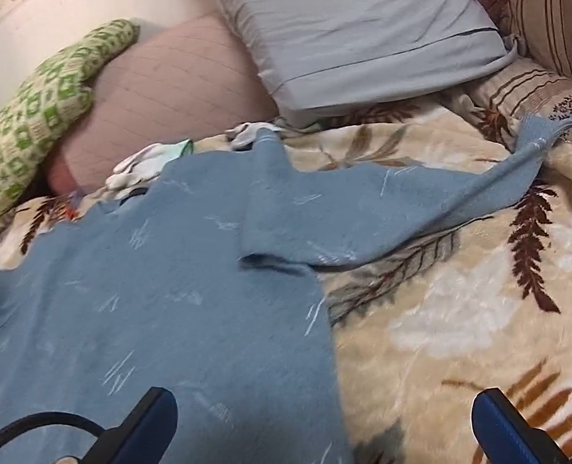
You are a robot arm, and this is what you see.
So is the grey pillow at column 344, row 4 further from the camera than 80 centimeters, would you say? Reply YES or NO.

NO

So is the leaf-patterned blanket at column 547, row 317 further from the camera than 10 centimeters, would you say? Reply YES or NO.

YES

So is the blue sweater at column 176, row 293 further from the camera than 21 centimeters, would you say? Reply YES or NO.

YES

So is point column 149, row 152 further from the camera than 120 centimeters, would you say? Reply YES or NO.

NO

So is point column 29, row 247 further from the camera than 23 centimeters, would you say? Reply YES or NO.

YES

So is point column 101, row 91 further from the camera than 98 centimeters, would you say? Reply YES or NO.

NO

